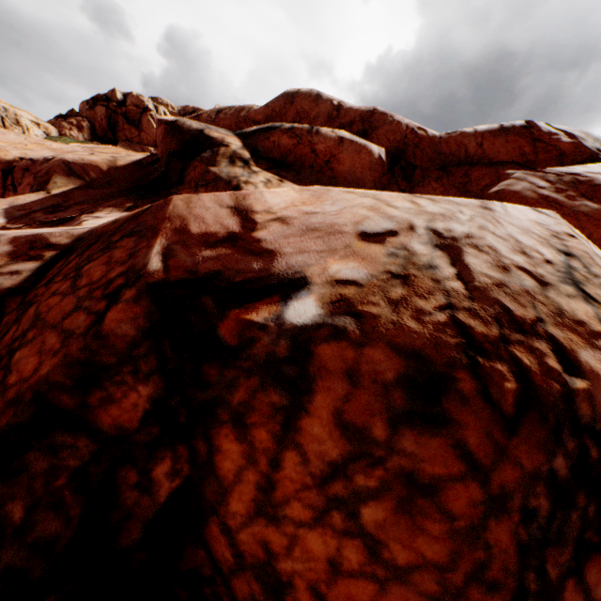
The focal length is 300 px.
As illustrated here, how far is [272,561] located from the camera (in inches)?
114

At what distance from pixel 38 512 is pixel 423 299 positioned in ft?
14.2

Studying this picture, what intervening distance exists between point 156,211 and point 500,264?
14.9 feet

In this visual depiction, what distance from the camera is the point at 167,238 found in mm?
3666

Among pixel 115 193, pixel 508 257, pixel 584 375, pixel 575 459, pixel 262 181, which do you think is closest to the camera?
pixel 575 459

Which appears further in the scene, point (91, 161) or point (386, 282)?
point (91, 161)

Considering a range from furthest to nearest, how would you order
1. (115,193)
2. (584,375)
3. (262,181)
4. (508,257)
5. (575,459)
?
(115,193)
(262,181)
(508,257)
(584,375)
(575,459)

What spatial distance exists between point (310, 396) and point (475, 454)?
1361 mm

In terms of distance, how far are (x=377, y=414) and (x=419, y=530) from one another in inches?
37.2

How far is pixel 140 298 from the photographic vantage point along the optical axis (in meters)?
3.14

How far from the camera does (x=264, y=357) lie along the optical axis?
2.81m

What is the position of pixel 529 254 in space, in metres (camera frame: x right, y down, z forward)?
(3.07, -0.61, 4.04)

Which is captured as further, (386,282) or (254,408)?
(386,282)

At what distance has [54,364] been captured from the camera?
3094 millimetres

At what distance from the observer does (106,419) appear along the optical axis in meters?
3.13

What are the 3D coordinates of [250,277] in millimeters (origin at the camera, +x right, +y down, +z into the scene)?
(-546, -250, 3268)

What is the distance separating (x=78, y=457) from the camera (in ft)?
10.2

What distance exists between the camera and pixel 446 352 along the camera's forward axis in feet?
8.32

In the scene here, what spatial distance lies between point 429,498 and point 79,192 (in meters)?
16.8

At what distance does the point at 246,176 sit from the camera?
11164 mm

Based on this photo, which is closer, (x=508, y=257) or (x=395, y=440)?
(x=395, y=440)

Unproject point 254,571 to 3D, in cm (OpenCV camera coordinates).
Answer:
(-46, 273, 302)

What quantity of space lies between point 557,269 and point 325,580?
4505 millimetres
